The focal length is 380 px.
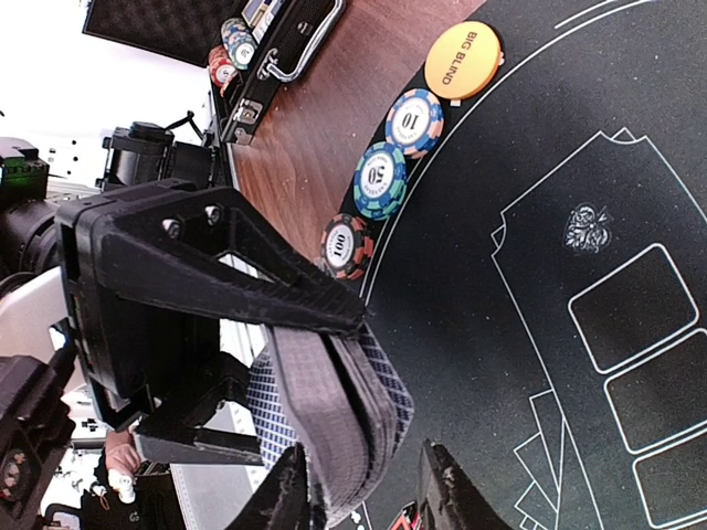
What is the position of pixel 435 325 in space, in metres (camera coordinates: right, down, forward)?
(0.039, 0.032, 0.183)

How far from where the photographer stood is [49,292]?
100 mm

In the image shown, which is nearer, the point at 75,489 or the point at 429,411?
the point at 429,411

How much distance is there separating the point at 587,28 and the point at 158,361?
0.24 m

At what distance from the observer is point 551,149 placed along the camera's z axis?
14.2 centimetres

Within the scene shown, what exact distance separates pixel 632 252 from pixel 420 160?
121 mm

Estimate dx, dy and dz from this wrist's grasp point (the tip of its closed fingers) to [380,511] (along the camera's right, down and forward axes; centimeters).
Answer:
(1.2, 10.0, 10.4)

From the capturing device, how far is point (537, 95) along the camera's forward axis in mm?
147

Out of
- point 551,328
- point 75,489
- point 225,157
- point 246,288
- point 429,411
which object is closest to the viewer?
point 246,288

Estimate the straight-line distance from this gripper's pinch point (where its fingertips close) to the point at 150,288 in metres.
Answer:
0.08

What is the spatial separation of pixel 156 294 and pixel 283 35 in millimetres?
310

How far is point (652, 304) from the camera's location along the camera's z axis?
10.7cm

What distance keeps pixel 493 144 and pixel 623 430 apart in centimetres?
13.8

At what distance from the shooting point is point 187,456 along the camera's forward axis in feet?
0.39

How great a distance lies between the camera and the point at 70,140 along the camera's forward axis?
0.31 m

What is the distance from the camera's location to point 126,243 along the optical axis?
0.293 feet

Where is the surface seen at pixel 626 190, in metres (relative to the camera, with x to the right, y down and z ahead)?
(0.103, -0.027, 0.117)

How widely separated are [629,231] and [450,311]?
0.301ft

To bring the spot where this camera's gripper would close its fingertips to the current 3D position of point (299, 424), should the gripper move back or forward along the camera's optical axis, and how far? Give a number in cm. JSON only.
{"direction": "back", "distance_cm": 1.9}

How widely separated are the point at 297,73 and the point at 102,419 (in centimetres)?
30.7

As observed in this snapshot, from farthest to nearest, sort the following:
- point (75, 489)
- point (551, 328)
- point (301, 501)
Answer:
point (75, 489)
point (551, 328)
point (301, 501)

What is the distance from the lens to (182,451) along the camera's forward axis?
0.389 feet

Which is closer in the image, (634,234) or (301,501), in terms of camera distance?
(301,501)

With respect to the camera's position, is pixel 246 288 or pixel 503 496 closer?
pixel 246 288

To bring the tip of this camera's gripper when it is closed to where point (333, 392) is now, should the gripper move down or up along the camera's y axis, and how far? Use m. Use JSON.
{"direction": "up", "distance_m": 0.025}

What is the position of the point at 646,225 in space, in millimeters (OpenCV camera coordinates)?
(107, -13, 110)

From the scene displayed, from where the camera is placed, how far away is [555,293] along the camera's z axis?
0.14 m
